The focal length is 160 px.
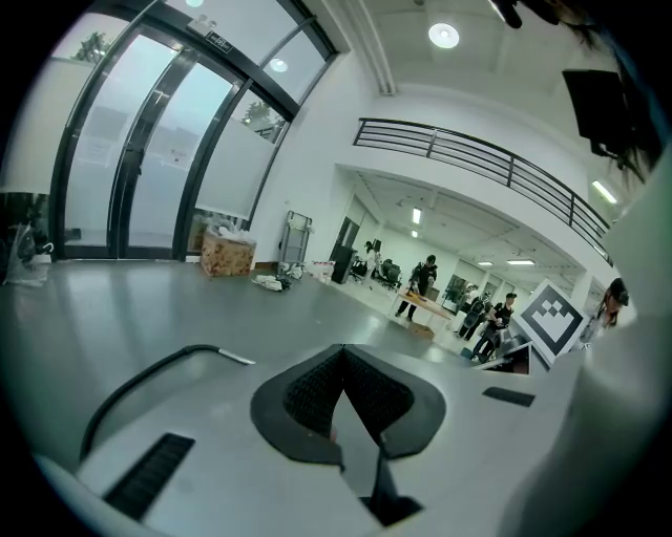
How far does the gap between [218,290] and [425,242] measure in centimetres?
696.1

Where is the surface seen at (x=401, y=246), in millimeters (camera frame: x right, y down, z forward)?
(2671, -997, 6509)

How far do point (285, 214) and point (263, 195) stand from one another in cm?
46.4

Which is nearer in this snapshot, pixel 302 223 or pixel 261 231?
pixel 261 231

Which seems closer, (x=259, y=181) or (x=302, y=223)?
(x=259, y=181)

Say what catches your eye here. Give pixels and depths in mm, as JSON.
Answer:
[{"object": "counter", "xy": [425, 304], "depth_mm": 2509}]

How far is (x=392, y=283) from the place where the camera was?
6295 mm

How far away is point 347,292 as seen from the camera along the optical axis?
4.020 meters

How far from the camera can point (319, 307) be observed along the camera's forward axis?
2050mm

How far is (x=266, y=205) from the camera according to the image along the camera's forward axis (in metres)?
2.109

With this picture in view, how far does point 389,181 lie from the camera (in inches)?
128.86

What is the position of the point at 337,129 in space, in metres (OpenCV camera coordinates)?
(-0.032, -2.603, 2.360)

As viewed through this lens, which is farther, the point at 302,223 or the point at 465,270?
the point at 465,270

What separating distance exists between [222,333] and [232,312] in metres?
0.299

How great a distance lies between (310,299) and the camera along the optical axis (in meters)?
2.187

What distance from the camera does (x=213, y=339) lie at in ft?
2.946

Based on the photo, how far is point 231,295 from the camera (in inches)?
58.37

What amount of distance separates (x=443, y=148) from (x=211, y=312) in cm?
401.1
